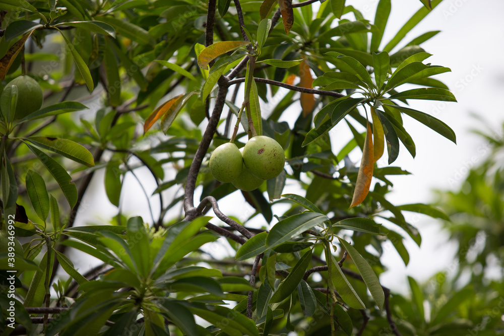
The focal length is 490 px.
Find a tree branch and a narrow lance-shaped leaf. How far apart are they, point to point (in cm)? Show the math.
Tree branch: at (289, 87), depth ≈ 80.0 cm
Narrow lance-shaped leaf: at (365, 171), depth ≈ 82.1 cm
Offset in the image plane ≈ 18.8 cm
Depth offset = 82.1 - 80.0 = 2.1 cm
Distance = √(offset in the image plane² + depth offset²) = √(18.8² + 2.1²) = 18.9 cm
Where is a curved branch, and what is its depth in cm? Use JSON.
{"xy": [202, 153], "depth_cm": 89.1}
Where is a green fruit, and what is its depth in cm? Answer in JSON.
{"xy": [264, 157], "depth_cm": 76.1}
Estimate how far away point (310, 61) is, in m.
1.148
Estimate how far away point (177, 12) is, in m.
1.133
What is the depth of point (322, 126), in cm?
82.1
